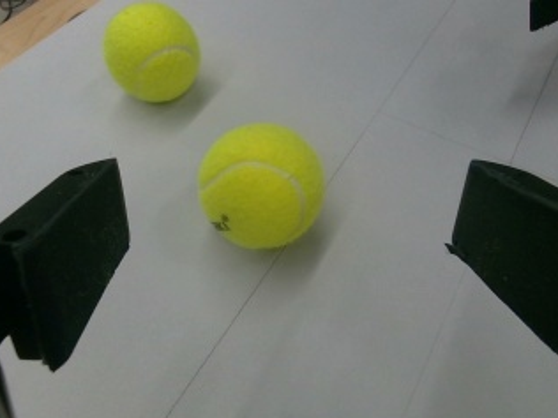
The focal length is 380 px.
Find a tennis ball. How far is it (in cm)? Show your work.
Location: (260, 170)
Opposite edges: (198, 186), (322, 186)
Size in pixels = 322 - 198 = 124 px
Real size ≈ 6.2 cm
Distance = focal length · real size / size in pixels = 380 · 6.2 / 124 = 19.0 cm
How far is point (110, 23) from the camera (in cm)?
25.4
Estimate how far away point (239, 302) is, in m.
0.207
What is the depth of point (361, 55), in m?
0.312
